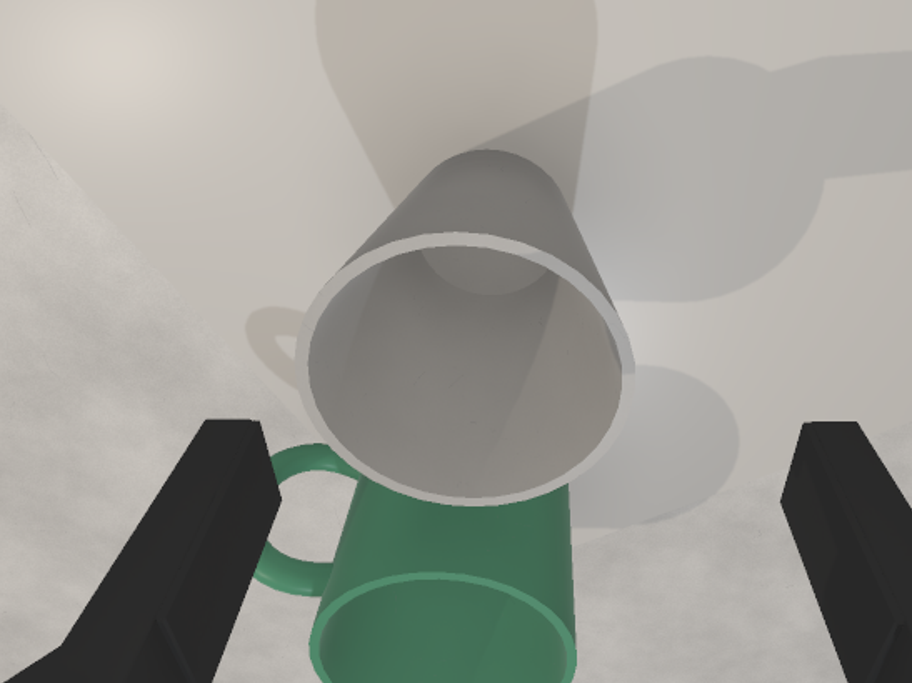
Operator question: is the mug near <435, 615> on the right of the gripper? Answer in JSON.
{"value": false}

My fingers vs the cup near <469, 342>: how far apart, left to right? I need it in centimeters. Roughly is fine. Answer in JSON. Count right as positive.
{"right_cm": -2}

Would the hand remain short of the cup near <469, 342> following a 4.9 cm forward move along its axis? Answer in JSON.
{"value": true}

Could you work out how far sideways the hand needs to shift to line up with the surface at <27, 392>? I need it in centimeters. Roughly is fine. Answer in JSON. Positive means right.
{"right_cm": -20}

Determine whether the gripper is lined up with the surface at <567, 264> to a tolerance of 4 cm. Answer in JSON.
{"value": true}

what's the forward distance to the mug near <435, 615> from the fingertips along the approach axis
I need it in centimeters. Roughly is fine. Answer in JSON.
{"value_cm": 6}

